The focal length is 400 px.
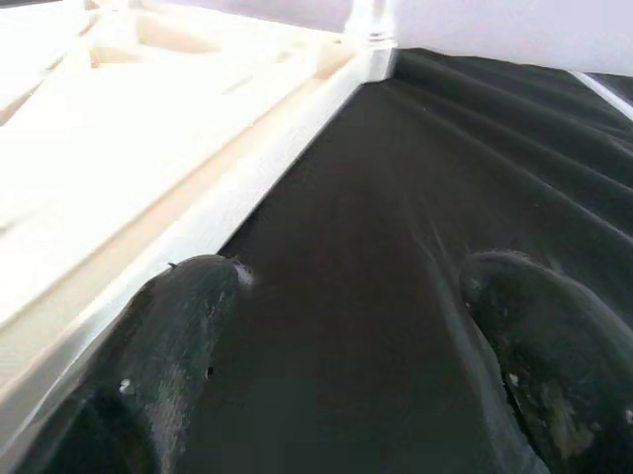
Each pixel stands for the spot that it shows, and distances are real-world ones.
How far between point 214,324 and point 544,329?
0.202ft

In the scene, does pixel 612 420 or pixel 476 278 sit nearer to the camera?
pixel 612 420

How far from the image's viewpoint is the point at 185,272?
8.0cm

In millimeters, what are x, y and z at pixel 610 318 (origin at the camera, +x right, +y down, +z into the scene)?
(48, 14, 65)

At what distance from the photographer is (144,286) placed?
0.074 m

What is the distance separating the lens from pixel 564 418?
0.209ft

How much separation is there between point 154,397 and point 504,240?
0.214m

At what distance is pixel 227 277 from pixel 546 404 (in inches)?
2.53

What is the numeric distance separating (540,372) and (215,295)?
62 millimetres

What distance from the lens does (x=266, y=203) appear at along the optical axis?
235 mm

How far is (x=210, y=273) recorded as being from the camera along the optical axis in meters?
0.083

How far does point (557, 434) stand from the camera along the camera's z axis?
0.065 metres

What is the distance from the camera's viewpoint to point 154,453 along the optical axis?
0.197 feet

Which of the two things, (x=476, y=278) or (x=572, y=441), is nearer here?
(x=572, y=441)

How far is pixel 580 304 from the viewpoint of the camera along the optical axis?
68 millimetres

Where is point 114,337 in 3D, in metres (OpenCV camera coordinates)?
(-0.031, 0.016, 0.061)

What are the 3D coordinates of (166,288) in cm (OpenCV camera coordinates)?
(-2.8, 1.1, 7.4)

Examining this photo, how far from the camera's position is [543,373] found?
6.9 centimetres
